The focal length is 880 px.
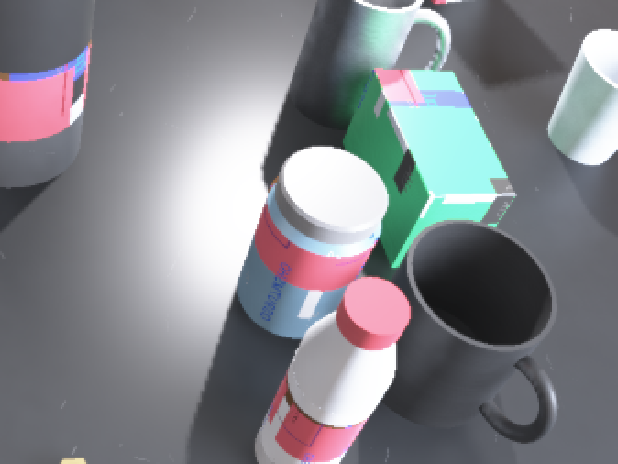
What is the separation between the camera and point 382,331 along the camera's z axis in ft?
1.209

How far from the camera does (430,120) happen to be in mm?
575

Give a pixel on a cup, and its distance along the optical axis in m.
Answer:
(600, 103), 0.658 m

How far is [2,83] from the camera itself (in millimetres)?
479

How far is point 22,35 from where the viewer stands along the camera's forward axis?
1.499 feet

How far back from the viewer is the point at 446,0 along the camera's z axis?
0.806m

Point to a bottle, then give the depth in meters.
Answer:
(332, 386), 0.390 meters

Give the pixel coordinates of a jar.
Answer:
[310, 239]

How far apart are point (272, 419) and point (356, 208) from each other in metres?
0.116

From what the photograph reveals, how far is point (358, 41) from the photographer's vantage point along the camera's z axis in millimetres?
593

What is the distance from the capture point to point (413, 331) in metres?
0.467

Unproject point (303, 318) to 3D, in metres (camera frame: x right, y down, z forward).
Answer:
(-0.003, 0.049, 0.503)

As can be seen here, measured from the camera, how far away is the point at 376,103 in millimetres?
591

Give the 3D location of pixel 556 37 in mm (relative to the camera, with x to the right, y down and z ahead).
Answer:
(236, -185, 823)
